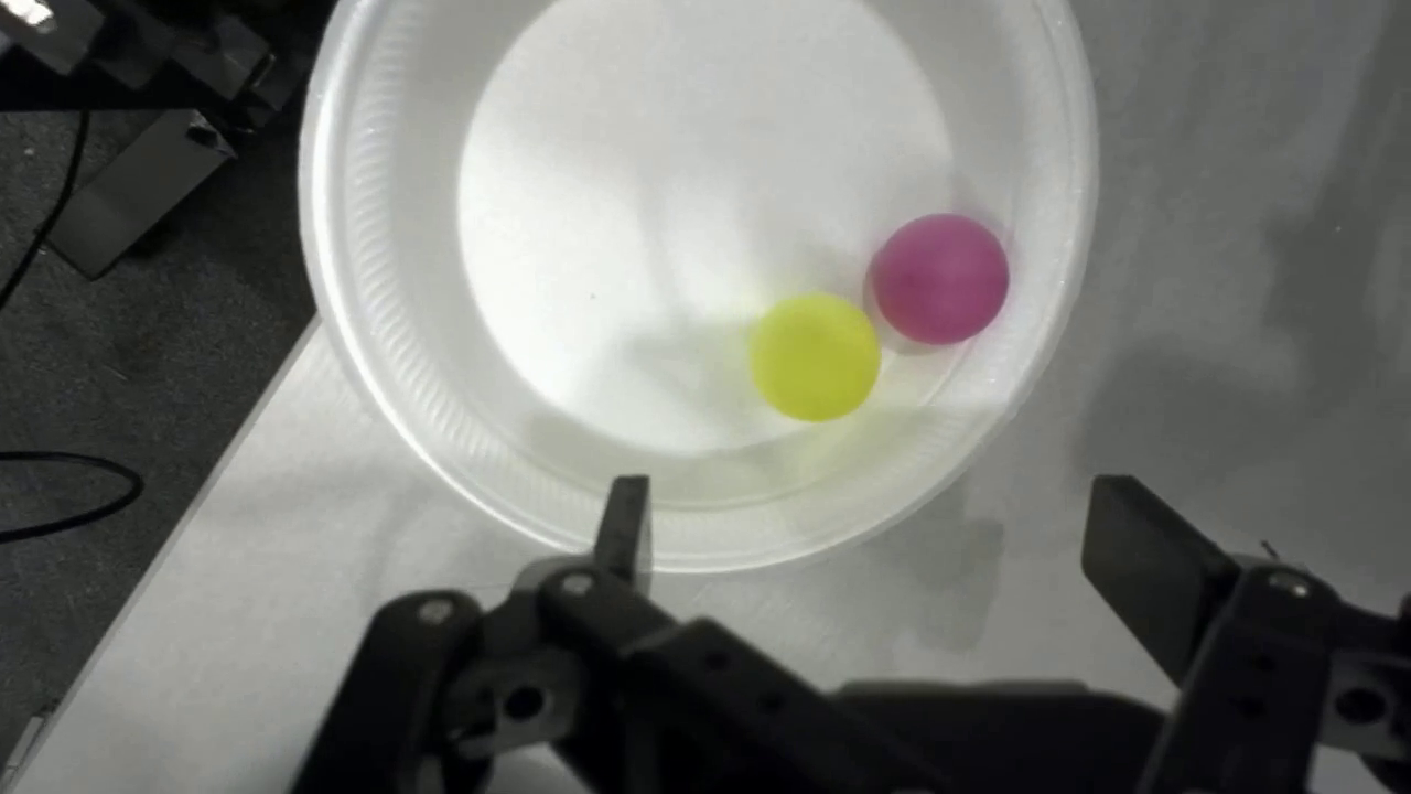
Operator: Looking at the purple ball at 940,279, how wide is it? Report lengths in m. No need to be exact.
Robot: I'd say 0.04 m.
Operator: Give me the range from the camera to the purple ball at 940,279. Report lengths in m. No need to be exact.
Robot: About 0.24 m from the camera.
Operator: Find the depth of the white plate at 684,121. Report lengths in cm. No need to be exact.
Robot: The white plate at 684,121 sits about 24 cm away.
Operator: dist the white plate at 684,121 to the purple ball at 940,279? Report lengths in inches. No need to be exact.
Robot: ~4 in
